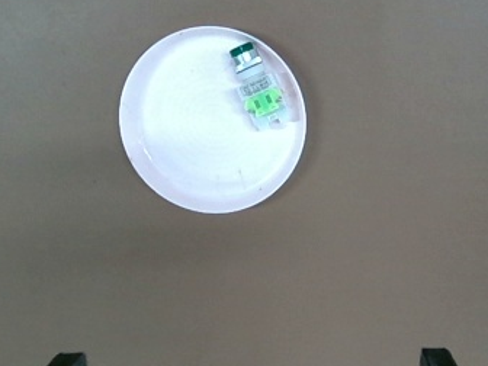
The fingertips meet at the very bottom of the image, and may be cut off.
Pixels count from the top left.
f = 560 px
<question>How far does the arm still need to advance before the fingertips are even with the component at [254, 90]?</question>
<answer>37.8 centimeters</answer>
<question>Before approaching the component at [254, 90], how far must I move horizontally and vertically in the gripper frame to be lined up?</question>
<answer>2.7 centimeters left, 8.5 centimeters up</answer>
